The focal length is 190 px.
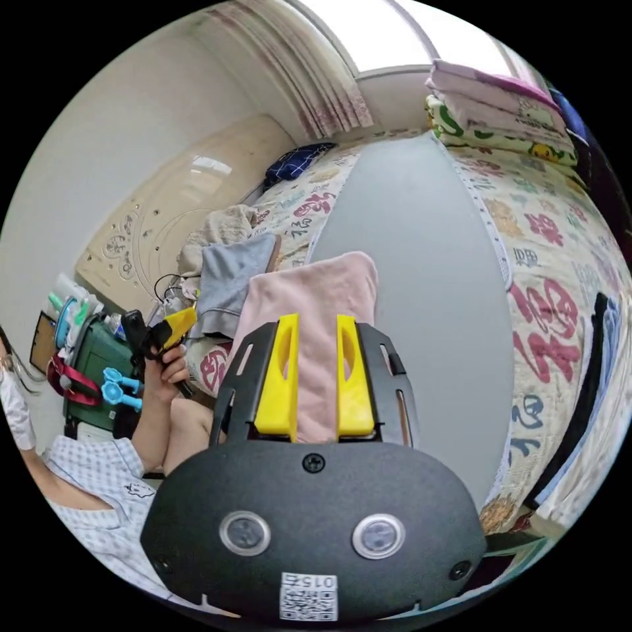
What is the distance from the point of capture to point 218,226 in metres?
1.212

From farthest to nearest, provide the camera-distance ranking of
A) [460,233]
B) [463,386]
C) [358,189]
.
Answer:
[358,189]
[460,233]
[463,386]

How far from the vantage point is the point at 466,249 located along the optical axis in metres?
0.441

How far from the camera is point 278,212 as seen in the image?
122.1 cm

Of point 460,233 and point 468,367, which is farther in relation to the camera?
point 460,233

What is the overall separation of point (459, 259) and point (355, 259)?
1.113 ft

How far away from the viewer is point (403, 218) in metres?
0.609

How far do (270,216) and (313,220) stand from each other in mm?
478

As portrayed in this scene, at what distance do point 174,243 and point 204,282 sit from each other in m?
0.903

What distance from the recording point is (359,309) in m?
0.507

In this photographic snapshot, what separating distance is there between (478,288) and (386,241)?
0.339 meters

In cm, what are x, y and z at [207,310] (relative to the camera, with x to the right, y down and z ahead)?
(-47.4, -5.0, 73.2)

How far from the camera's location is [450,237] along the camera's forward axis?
0.483m

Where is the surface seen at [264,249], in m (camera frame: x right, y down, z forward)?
(-0.254, -0.356, 0.863)

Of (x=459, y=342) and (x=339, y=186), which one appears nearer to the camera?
(x=459, y=342)

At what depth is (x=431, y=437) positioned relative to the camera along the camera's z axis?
0.984ft

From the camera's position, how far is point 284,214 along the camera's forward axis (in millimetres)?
1152

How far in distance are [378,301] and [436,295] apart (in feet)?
0.528

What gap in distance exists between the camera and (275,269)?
2.914 ft

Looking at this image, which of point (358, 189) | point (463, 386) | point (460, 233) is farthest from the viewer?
point (358, 189)

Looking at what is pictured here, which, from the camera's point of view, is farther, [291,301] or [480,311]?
[291,301]

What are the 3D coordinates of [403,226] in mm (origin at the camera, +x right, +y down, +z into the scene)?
(324, -352, 589)

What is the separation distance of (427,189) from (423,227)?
1.132ft
